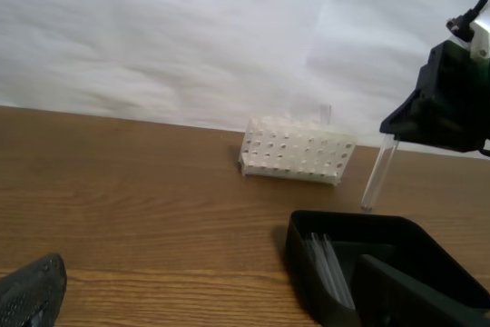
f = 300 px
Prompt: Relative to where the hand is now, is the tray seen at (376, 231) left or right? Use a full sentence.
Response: The tray seen at (376, 231) is positioned to the gripper's right.

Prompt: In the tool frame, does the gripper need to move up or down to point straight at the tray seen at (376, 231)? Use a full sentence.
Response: To aim directly at the tray seen at (376, 231), the end effector must shift, in its own frame, down.

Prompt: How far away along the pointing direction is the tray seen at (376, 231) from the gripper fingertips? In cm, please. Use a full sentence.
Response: The axial distance from the jaws to the tray seen at (376, 231) is 24.9 cm.

